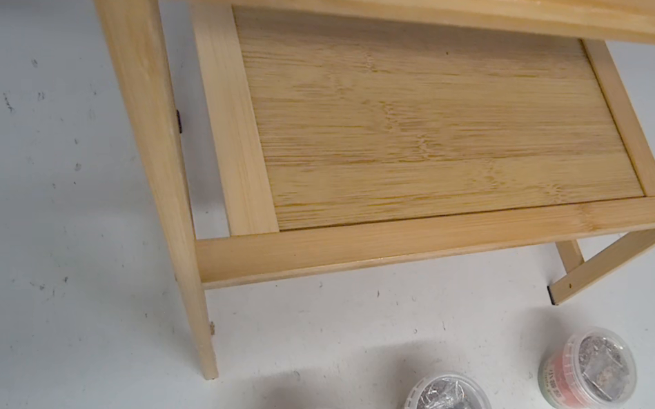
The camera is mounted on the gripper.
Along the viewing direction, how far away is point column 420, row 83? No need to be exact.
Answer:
It's about 31 centimeters away.
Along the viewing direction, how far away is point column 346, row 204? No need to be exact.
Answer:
It's about 26 centimeters away.
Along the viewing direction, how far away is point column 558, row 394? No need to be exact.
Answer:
It's about 38 centimeters away.
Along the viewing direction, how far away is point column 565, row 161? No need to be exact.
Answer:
It's about 31 centimeters away.
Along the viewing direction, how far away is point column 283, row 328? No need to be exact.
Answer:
It's about 39 centimeters away.
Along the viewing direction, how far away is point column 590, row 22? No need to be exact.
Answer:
It's about 14 centimeters away.
